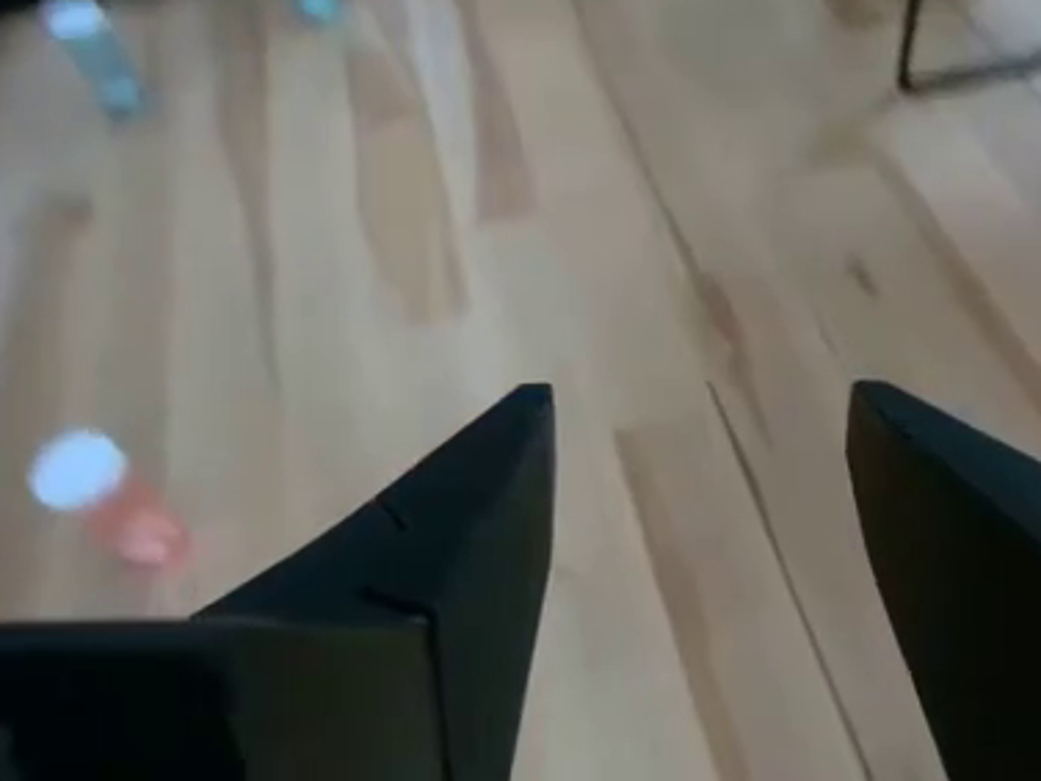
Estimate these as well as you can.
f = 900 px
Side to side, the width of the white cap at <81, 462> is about 29 mm.
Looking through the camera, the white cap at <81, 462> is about 295 mm away.
